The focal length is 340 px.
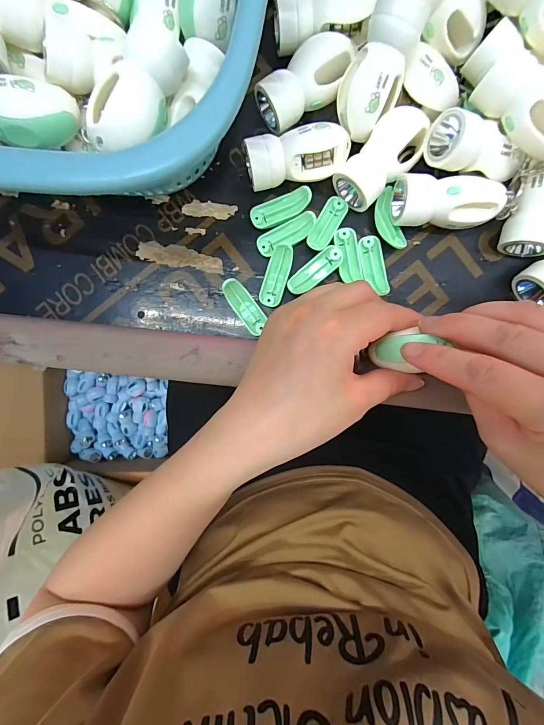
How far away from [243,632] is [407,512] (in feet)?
0.548

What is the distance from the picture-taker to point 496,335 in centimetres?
16.3

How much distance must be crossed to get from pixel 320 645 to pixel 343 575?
6.0 centimetres

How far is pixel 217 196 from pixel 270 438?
0.169 meters

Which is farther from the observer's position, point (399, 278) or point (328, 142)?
point (399, 278)

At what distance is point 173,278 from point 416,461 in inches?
12.89

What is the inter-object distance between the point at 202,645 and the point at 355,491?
0.530ft

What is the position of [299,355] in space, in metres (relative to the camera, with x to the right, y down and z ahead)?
(0.014, -0.004, 0.176)

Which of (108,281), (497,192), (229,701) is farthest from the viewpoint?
(108,281)

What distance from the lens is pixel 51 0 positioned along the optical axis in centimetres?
18.2

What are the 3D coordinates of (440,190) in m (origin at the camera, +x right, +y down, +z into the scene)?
(0.101, -0.103, 0.205)

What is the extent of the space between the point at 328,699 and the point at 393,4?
0.371 metres

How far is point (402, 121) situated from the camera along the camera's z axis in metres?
0.210

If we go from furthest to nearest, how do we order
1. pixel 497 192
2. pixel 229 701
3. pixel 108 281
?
pixel 108 281 → pixel 497 192 → pixel 229 701

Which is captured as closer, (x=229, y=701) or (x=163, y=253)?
(x=229, y=701)

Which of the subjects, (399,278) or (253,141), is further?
(399,278)

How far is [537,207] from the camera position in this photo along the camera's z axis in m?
0.212

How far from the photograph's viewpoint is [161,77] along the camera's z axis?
17.8 cm

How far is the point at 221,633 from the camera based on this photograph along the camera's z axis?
0.730 ft

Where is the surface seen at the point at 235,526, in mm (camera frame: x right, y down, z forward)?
(-32, 145, 302)

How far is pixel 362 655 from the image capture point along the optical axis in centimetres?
21.0

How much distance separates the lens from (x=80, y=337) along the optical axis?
0.226 meters

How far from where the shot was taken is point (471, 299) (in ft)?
0.790
